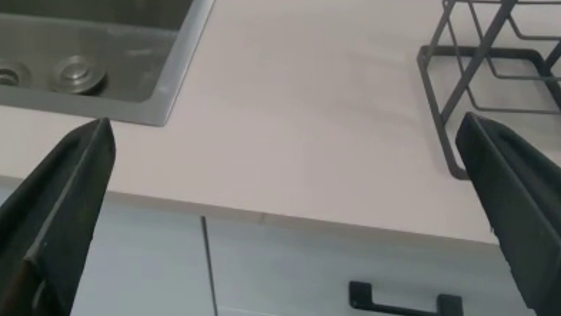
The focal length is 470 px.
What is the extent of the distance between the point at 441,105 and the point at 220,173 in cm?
21.3

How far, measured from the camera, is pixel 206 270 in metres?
0.442

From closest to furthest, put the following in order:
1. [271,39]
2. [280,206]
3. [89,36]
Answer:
1. [280,206]
2. [271,39]
3. [89,36]

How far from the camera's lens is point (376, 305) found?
0.442 meters

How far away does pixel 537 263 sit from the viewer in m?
0.095

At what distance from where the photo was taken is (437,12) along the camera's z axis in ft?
1.726

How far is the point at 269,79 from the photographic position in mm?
433

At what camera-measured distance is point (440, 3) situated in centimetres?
53.6

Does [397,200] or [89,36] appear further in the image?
[89,36]

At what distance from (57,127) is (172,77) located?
108 millimetres

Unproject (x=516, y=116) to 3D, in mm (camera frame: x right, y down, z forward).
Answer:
(209, -37, 429)

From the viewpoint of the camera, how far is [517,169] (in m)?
0.105

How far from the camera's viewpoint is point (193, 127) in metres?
0.388

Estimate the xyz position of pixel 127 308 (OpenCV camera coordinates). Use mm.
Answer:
(-183, 178, 548)

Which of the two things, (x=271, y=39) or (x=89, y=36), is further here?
(x=89, y=36)

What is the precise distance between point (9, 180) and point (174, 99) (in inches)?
5.77

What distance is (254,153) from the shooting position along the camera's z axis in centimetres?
37.7

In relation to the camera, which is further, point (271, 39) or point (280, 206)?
point (271, 39)

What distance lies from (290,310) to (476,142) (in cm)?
41.3

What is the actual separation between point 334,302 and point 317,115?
0.189m

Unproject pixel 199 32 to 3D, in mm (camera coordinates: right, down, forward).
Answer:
(-83, -127, 465)

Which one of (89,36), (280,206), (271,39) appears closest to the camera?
(280,206)

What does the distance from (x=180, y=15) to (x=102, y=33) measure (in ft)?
0.407
